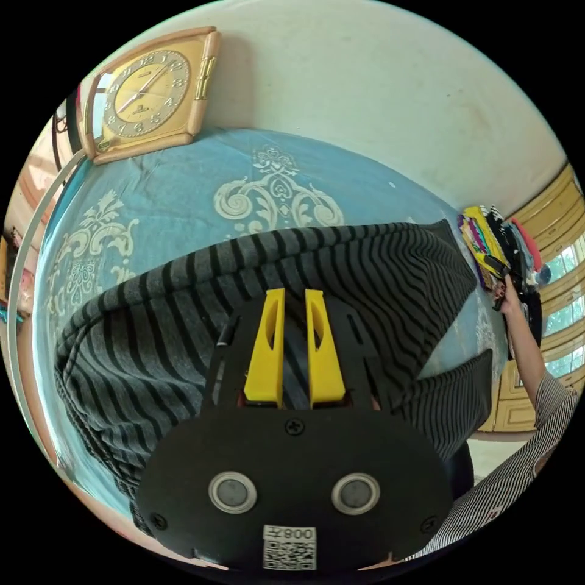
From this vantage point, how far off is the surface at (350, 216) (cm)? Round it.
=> about 52 cm
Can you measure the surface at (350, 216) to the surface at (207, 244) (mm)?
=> about 446 mm
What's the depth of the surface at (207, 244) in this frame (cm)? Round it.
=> about 37 cm
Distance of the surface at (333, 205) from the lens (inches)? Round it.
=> about 20 in
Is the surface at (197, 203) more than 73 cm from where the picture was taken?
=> no
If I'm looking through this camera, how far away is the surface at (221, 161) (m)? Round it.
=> about 0.44 m
